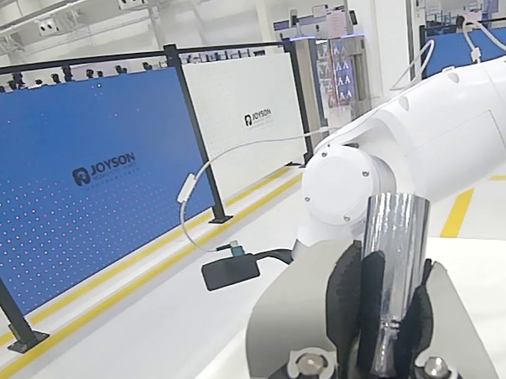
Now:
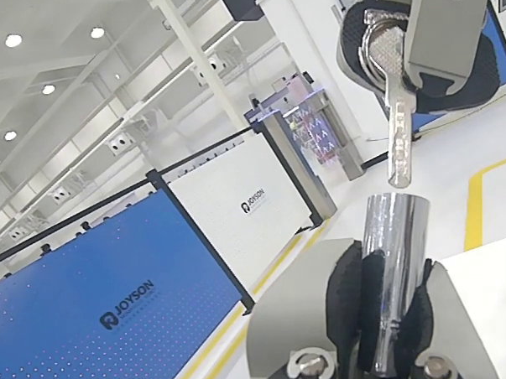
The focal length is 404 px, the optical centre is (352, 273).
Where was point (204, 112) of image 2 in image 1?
[230, 3]
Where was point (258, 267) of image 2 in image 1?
[241, 182]
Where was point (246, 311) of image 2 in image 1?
[214, 220]
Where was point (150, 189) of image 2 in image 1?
[164, 63]
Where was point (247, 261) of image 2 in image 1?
[232, 172]
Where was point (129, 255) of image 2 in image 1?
[122, 120]
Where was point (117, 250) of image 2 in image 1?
[112, 111]
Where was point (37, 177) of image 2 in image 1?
out of view
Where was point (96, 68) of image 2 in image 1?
out of view
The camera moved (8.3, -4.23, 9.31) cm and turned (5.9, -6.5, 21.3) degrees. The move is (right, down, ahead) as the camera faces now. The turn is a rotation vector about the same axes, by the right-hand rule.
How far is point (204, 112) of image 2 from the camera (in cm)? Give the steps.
Match in image 1: (230, 3)
Lens distortion: too large to triangulate
Depth ≈ 578.8 cm
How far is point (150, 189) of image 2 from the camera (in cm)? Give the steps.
Match in image 1: (164, 63)
Lens distortion: too large to triangulate
Depth ≈ 259.1 cm
